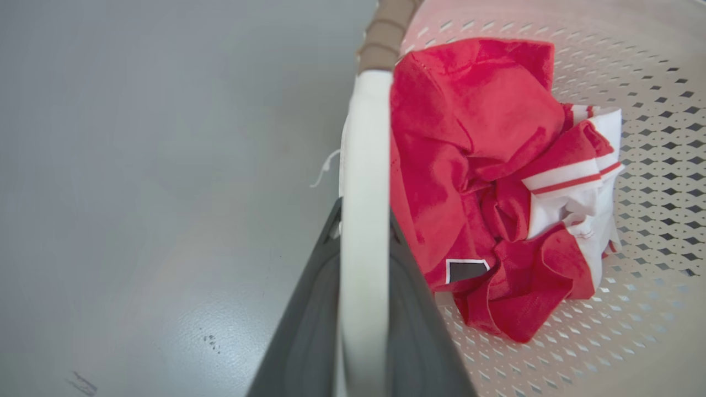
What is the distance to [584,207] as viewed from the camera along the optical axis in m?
0.18

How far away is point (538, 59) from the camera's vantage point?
16.4cm

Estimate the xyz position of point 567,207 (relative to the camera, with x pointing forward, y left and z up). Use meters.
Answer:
(0.186, -0.152, -0.012)

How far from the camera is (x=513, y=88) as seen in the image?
5.80 inches

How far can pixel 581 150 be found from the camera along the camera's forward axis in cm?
16.5

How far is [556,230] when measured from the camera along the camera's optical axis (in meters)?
0.20

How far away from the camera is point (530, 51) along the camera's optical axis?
0.531 feet

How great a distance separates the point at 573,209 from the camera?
0.19 metres

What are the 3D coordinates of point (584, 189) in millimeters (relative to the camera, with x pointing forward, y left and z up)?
(174, -154, 0)

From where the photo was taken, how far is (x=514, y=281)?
20.4cm

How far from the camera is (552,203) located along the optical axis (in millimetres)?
185

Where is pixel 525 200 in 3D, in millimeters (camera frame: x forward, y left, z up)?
(191, -124, -7)
